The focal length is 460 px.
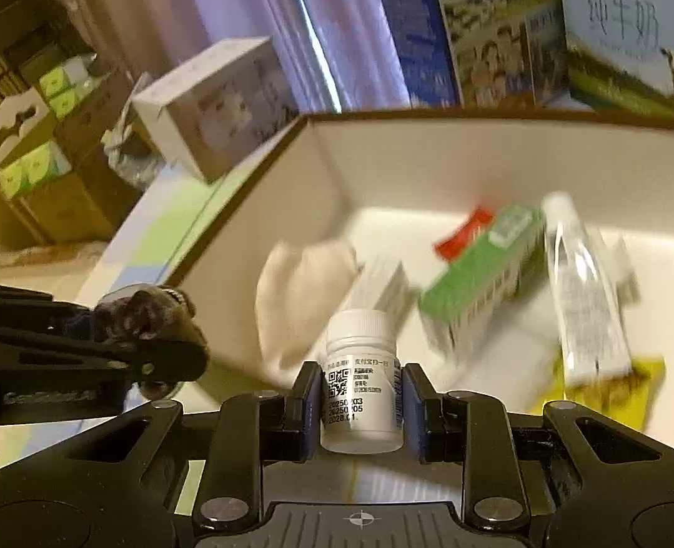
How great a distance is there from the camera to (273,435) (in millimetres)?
97

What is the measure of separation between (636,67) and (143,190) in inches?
44.96

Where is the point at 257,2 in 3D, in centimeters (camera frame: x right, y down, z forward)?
(-27.2, -88.9, 134.4)

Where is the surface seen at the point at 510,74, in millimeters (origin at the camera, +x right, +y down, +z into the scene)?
(187, -217, 452)

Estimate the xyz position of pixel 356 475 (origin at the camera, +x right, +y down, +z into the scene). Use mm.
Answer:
(12, 136, 296)

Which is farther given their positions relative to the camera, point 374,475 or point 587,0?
point 587,0

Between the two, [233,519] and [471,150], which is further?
[471,150]

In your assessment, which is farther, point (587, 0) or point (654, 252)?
point (587, 0)

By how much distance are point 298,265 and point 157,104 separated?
33.7cm

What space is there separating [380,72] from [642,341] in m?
1.364

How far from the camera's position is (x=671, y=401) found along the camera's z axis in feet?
0.801

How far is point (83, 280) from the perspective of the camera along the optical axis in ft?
3.667

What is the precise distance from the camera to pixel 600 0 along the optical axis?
363mm

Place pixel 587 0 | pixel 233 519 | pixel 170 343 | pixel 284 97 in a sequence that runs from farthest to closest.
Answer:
pixel 284 97, pixel 587 0, pixel 170 343, pixel 233 519

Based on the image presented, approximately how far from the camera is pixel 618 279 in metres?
0.288

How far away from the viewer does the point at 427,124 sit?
359 millimetres

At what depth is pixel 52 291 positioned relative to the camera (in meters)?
1.146

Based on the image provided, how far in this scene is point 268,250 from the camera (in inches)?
15.37

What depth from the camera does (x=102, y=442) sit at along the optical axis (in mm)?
76

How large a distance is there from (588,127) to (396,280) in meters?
0.186

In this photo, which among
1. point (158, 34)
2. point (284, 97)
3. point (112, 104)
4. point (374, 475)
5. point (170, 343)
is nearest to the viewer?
point (170, 343)

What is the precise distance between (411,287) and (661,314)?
20.5 cm

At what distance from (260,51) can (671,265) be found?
0.551 metres
